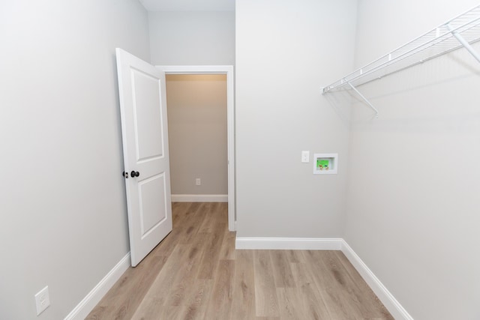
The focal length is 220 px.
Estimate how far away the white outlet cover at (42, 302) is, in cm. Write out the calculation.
Endpoints: (47, 285), (37, 315)
True span ≈ 18.3 cm
Span in pixels = √((47 − 37)² + (315 − 285)²) = 32 px
Distance = focal length × true span / span in pixels = 220 × 18.3 / 32 = 125.8 cm
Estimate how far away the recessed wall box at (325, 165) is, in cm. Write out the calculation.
Endpoints: (313, 163), (337, 163)
True span ≈ 25.7 cm
Span in pixels = 337 − 313 = 24 px
Distance = focal length × true span / span in pixels = 220 × 25.7 / 24 = 235.6 cm
